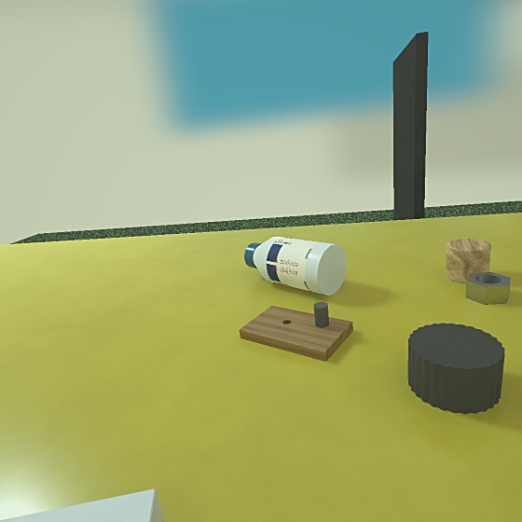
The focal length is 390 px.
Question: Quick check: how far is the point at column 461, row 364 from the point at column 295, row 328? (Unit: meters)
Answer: 0.132 m.

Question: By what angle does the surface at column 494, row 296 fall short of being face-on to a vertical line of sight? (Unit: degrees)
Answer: 90°.

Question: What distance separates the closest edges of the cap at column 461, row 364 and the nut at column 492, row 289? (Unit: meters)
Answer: 0.098 m.

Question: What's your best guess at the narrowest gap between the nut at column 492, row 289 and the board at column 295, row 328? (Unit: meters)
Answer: 0.117 m.

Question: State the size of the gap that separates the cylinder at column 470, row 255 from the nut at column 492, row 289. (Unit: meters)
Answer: 0.013 m.

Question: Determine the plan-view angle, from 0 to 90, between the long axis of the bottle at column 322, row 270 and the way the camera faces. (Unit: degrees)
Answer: 44°.

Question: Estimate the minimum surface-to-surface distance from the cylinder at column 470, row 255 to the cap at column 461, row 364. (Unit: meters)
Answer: 0.141 m.

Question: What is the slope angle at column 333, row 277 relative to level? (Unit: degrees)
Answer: 90°.

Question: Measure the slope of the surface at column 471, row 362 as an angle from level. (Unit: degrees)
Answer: 0°.

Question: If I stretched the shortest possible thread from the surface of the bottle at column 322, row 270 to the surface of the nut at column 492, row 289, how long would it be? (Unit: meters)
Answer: 0.111 m.

